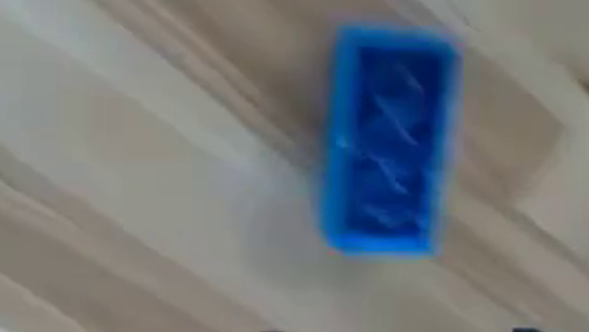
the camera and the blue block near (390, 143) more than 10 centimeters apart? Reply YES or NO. YES.
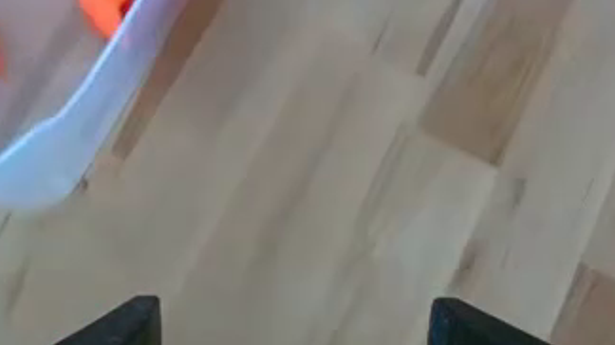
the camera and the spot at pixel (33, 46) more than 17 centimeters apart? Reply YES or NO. YES.
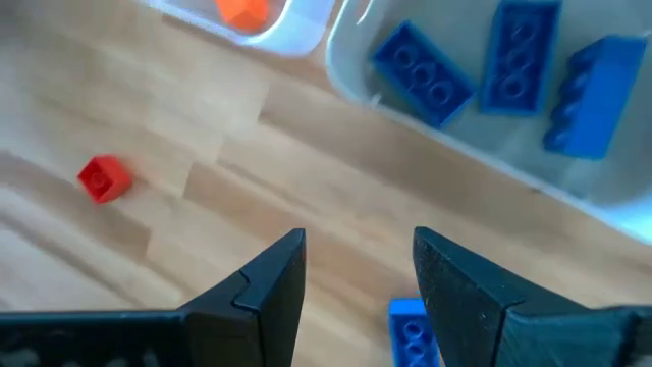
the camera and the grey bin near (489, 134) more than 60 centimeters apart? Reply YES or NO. NO.
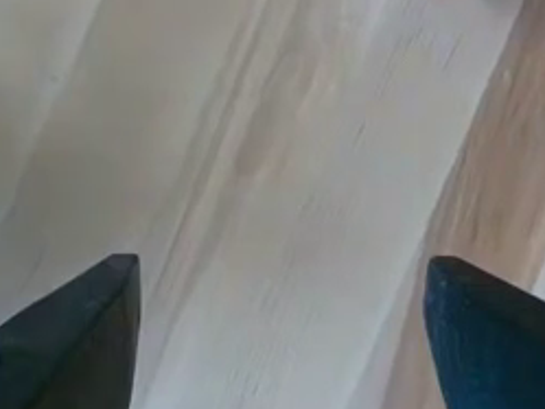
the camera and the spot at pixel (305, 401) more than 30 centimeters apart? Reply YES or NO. NO.
